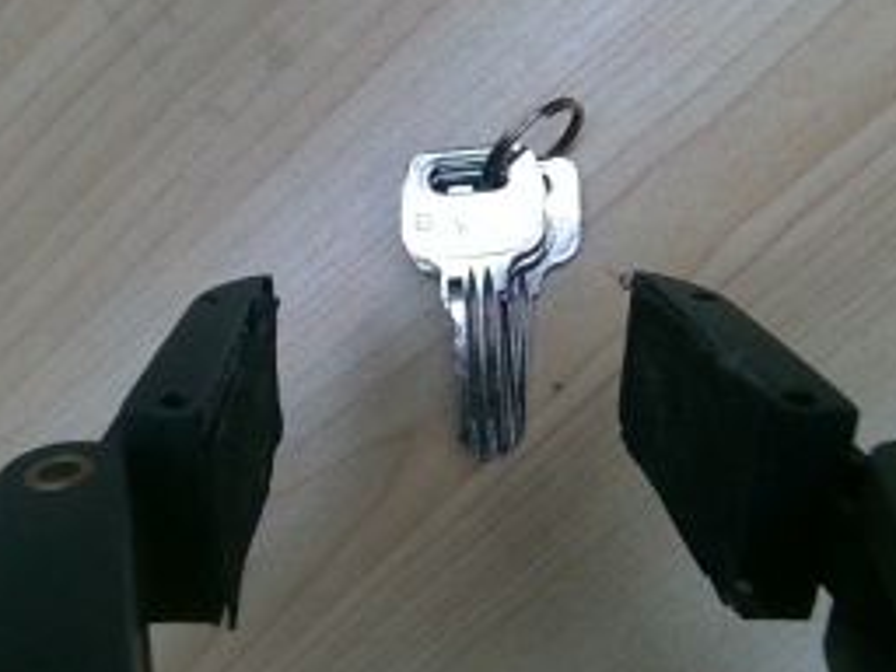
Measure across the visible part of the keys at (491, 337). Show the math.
True size ≈ 5.4 cm
Opposite edges: (491, 145), (491, 456)
Apparent size = 456 − 145 = 311 px
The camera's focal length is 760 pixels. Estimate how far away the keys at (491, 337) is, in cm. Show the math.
Distance from the camera = focal length × true size ÷ apparent size = 760 × 5.4 ÷ 311 = 13.2 cm
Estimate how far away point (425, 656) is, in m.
0.133
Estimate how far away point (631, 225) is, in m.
0.132
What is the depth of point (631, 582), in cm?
12.9
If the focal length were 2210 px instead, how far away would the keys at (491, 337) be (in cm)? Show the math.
Distance from the camera = focal length × true size ÷ apparent size = 2210 × 5.4 ÷ 311 = 38.4 cm
